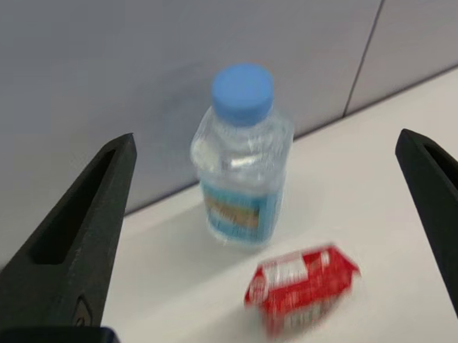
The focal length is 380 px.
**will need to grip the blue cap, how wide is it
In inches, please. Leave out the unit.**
1.4

